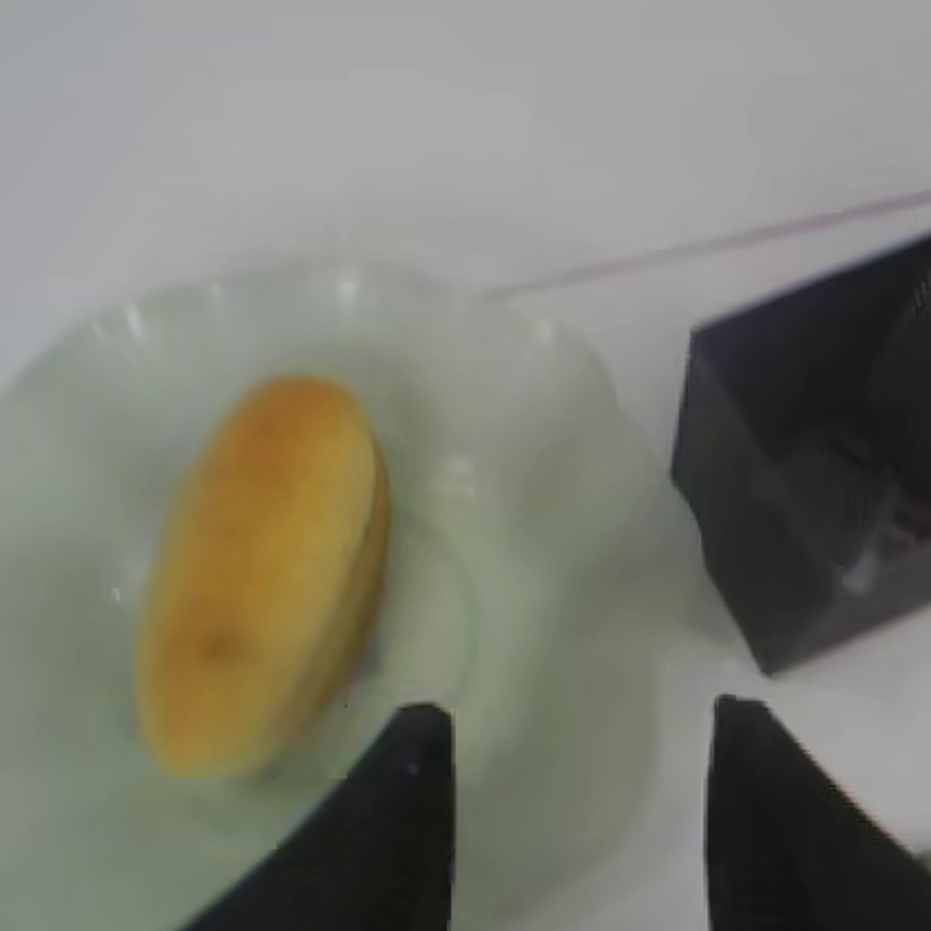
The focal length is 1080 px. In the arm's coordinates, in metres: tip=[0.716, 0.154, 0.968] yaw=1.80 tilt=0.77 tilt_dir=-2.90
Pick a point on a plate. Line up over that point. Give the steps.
Plate: pixel (542, 573)
Going straight down, the gripper lands at: (579, 884)
Offset right in the picture: about -0.011 m
Offset up in the picture: about 0.091 m
Picture right, in the arm's axes = (cos(yaw), sin(yaw)) = (cos(1.80), sin(1.80)) = (-0.227, 0.974)
Picture up, in the arm's axes = (-sin(yaw), cos(yaw)) = (-0.974, -0.227)
Move = offset right * picture right + offset up * picture up = -0.011 * (-0.227, 0.974) + 0.091 * (-0.974, -0.227) = (-0.086, -0.031) m
Target = tip + move = (0.716, 0.154) + (-0.086, -0.031) = (0.630, 0.123) m
Distance to move = sqrt((-0.086)^2 + (-0.031)^2) = 0.091 m
Lined up already (within 0.02 m)? 0.091 >= 0.02, so no
